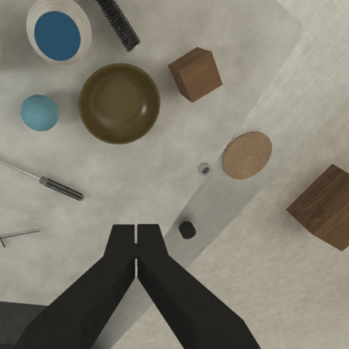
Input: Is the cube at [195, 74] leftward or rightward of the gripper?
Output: right
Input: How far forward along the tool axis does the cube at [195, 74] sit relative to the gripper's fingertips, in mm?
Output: approximately 242 millimetres
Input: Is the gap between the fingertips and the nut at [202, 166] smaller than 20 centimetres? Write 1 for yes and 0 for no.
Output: 0
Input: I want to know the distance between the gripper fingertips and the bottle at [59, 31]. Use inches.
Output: approximately 5.8 inches
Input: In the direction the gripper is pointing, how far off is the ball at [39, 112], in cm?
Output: approximately 21.2 centimetres
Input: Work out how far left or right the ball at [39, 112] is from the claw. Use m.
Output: left by 0.107 metres
